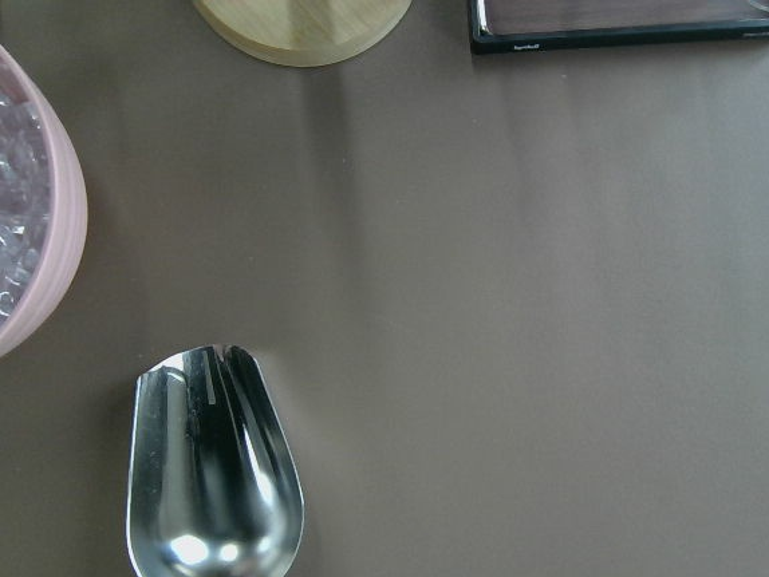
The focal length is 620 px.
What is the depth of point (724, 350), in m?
0.391
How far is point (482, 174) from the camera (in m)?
0.386
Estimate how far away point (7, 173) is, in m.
0.326
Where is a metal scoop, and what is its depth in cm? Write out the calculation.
Pixel: (216, 501)
Edges: (129, 488), (302, 498)
Size in the image = sqrt((302 - 129)^2 + (498 - 488)^2) = 173 px
True size ≈ 9.6 cm
Distance from the camera = focal length * true size / size in the image = 620 * 9.6 / 173 = 34.4 cm
